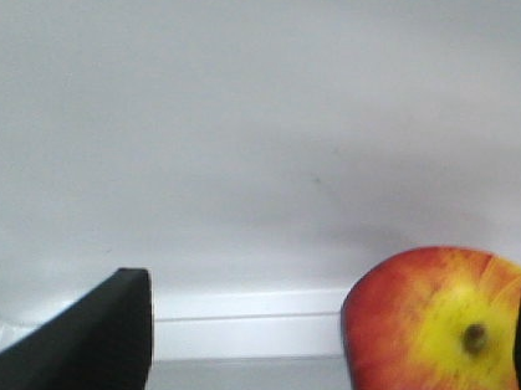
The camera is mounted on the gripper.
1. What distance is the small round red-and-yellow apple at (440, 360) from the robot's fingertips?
It's 5.8 cm.
